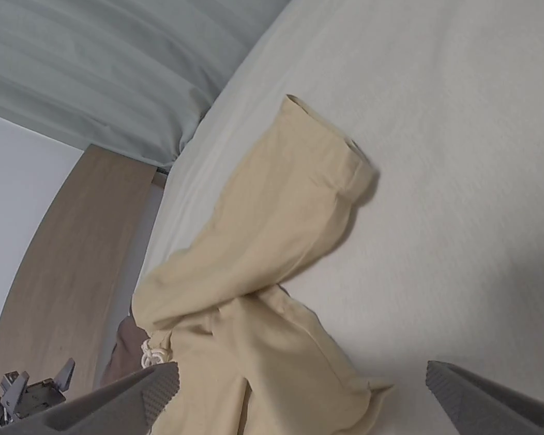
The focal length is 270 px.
### Now find how far point (346, 175) is from point (387, 277).
A: 60 mm
B: 326 mm
C: 185 mm
D: 105 mm
A

### Where along the depth axis is point (389, 215), counting from the camera?
A: 92 mm
B: 61 mm
C: 138 mm
D: 41 mm
C

### How far does point (327, 233) lie from the point of view of this shot?
A: 38 mm
B: 77 mm
C: 159 mm
D: 18 mm
C

### How far into the scene is point (346, 175), counting from the camera?
A: 145 mm
B: 272 mm
C: 77 mm
A

### From the camera's point of view, is point (524, 117) or point (198, 93) farther away?
A: point (198, 93)
B: point (524, 117)
A

### What depth does the camera see point (387, 277) at?
A: 234 mm
B: 126 mm
B

### What's the distance to point (454, 100) from the camera position?
A: 122 mm
B: 229 mm
A

